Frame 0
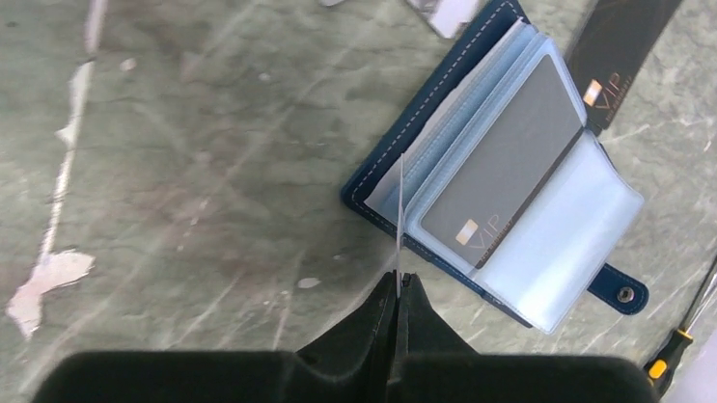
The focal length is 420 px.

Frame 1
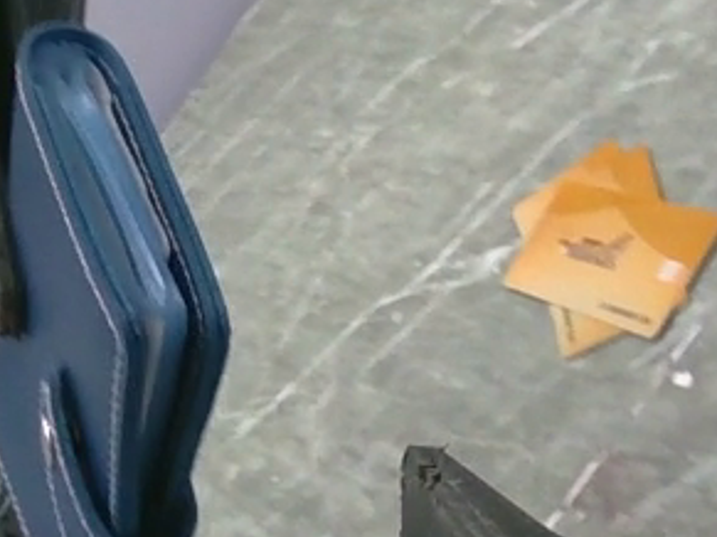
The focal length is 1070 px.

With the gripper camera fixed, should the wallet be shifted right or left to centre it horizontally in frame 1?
right
